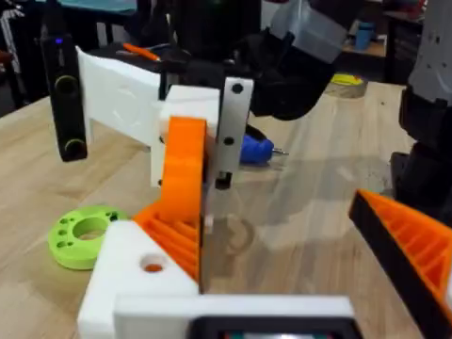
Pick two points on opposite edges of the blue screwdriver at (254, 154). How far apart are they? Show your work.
True size ~ 4.8 cm
Edge pixels: (247, 164), (267, 139)
Size in the image = sqrt((267 - 247)**2 + (164 - 139)**2) = 32 px
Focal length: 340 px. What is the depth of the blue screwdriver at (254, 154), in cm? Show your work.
Distance = focal length * true size / size in the image = 340 * 4.8 / 32 = 51.0 cm
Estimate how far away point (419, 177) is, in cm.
43.2
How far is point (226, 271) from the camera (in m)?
0.36
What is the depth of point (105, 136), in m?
0.61
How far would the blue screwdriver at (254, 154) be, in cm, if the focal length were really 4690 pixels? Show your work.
Distance = focal length * true size / size in the image = 4690 * 4.8 / 32 = 703.5 cm
